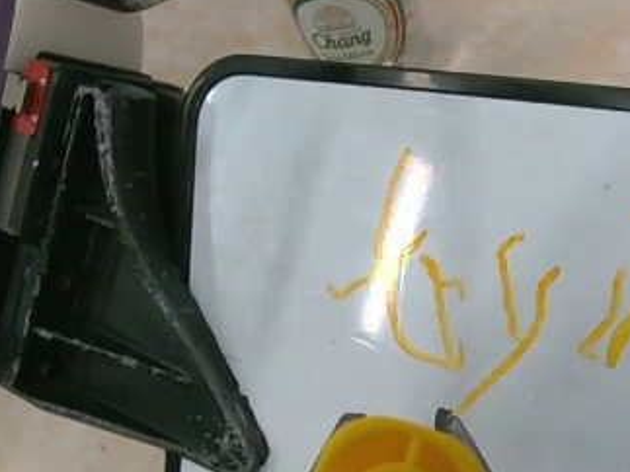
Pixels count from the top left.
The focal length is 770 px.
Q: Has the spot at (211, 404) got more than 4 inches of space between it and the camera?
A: yep
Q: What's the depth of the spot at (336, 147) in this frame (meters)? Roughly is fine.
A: I'd estimate 0.22 meters.
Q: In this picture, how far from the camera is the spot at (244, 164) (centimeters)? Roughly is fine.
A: The camera is 23 centimeters from the spot at (244, 164).
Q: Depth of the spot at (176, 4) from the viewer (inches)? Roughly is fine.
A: It's about 23 inches away.
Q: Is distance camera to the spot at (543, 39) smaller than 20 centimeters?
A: nope
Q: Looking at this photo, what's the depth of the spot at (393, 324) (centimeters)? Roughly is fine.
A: About 21 centimeters.
